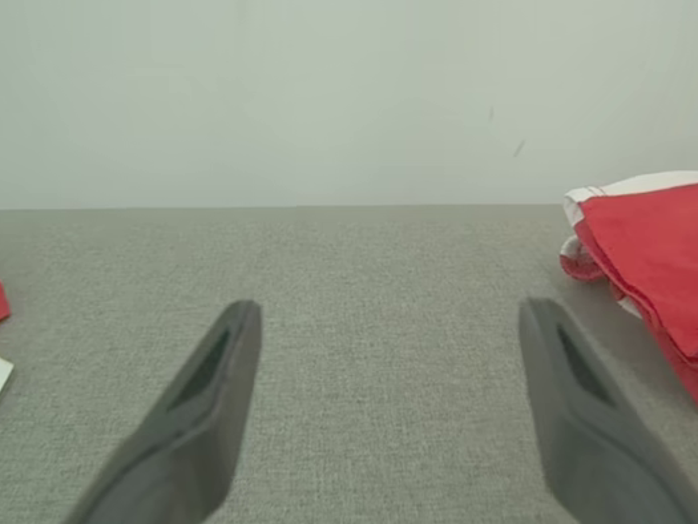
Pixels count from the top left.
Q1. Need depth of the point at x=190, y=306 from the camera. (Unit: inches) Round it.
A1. I'd estimate 14 in.

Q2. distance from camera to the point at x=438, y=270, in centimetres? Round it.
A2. Roughly 38 cm from the viewpoint.

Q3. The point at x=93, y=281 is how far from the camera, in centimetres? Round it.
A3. Close to 37 cm.

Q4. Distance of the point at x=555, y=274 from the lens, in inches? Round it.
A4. 15 in, roughly.

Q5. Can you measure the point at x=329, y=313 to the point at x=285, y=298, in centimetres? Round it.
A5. It's about 3 cm.

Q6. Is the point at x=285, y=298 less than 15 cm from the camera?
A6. No.

